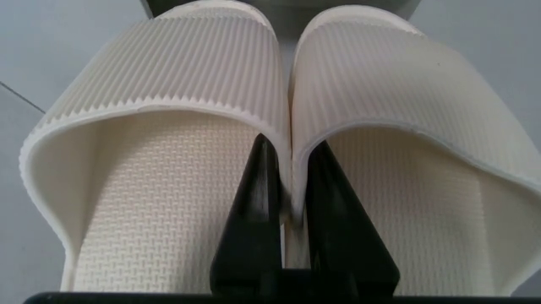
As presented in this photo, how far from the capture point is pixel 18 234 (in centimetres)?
54.1

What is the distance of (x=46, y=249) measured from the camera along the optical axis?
0.531 m

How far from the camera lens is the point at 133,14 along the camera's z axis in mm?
270
